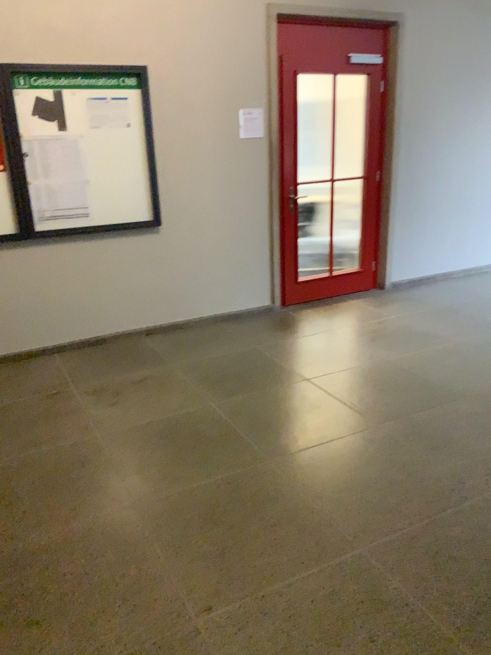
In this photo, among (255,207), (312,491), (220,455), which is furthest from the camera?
(255,207)

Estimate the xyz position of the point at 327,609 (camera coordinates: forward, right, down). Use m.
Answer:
(1.80, 0.27, 0.96)

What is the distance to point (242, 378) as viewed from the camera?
3.56 m

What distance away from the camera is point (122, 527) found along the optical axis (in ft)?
7.25

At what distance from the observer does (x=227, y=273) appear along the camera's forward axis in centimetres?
465

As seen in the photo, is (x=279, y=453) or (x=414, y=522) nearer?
(x=414, y=522)

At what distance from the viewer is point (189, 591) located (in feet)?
6.19

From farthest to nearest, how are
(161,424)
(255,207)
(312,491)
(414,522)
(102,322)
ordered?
(255,207), (102,322), (161,424), (312,491), (414,522)

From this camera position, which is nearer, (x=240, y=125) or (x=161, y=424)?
(x=161, y=424)

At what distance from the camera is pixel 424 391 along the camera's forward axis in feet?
10.8

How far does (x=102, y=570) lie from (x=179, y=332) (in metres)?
2.55

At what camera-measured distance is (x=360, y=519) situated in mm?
2209

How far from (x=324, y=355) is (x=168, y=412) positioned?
1.27m

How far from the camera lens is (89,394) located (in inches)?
134

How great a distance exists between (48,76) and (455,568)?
3644mm

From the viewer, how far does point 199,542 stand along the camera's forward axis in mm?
2113

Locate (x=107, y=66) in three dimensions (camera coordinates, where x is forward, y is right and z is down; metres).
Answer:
(3.76, -0.95, -1.76)

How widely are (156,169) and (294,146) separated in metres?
1.28

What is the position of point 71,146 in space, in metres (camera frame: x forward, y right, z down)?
(3.80, -1.21, -1.22)

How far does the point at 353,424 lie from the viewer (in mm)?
2949

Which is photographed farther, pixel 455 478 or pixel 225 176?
pixel 225 176

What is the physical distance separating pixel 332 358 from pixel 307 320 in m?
0.88

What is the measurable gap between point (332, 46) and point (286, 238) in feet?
5.37
